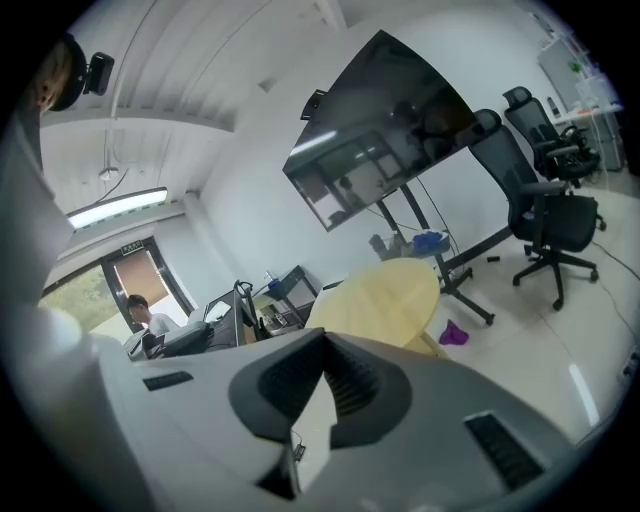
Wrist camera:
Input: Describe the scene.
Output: A tilted fisheye view shows a bright room with white walls, a large dark screen on a wheeled stand, and black office chairs to the right. A round pale-yellow table stands near the middle, with a purple item on the floor beside it. A person with dark hair is at the left near a glass door or window, and the grey and black gripper fills the bottom of the view.
Input: Range to pixel 189,229 (feet)? Reply in plain English.
Output: Roughly 6.1 ft.
Input: What is the distance between the camera and pixel 312,267 (feet)? Reply in plain English.
Output: 5.4 ft from the camera.
Input: Compute the depth of the table at 385,295 in camera coordinates. In feet, please. Reply in plain English.
Output: Depth: 1.6 ft.
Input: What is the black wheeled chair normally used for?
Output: Sitting at a desk
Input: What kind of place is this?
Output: An office or workroom
